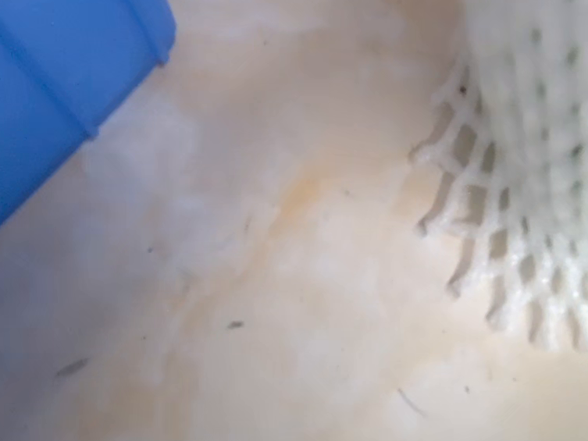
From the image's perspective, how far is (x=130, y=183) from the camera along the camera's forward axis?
12.7 cm

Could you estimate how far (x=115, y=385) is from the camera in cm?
11.1

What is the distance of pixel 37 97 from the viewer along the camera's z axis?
11.4 centimetres

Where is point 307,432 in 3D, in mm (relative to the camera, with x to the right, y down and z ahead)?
(3, 40, 102)

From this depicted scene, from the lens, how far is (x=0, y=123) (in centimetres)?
11.2

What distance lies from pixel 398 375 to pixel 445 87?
64 mm

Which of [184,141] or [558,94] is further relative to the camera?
[184,141]

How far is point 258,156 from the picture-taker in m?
0.125

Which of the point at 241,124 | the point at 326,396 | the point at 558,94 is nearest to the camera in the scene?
the point at 558,94

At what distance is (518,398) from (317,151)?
0.220ft

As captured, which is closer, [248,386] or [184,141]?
[248,386]

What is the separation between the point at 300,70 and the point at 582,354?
0.088 m

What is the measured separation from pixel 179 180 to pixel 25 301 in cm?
3.9

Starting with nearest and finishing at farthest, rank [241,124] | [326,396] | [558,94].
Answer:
[558,94] → [326,396] → [241,124]

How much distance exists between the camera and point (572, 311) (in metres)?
0.101

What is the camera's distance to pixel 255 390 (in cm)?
10.6

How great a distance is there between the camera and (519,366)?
99 millimetres

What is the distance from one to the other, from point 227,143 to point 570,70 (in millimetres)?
79

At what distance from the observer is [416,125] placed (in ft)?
0.401

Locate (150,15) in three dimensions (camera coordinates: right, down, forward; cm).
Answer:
(-2.9, -4.0, 12.5)

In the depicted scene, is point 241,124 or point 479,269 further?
point 241,124

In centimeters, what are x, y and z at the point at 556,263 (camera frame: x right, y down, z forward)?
(5.5, 0.8, 10.3)

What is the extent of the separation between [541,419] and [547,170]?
4.7 centimetres
